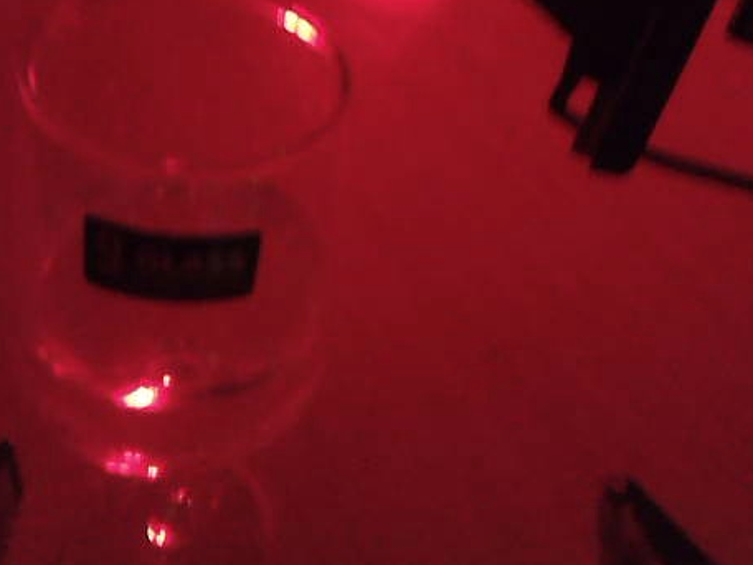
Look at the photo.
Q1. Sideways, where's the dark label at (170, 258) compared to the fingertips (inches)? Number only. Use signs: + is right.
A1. -1.0

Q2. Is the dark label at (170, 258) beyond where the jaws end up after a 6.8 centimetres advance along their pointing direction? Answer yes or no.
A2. No

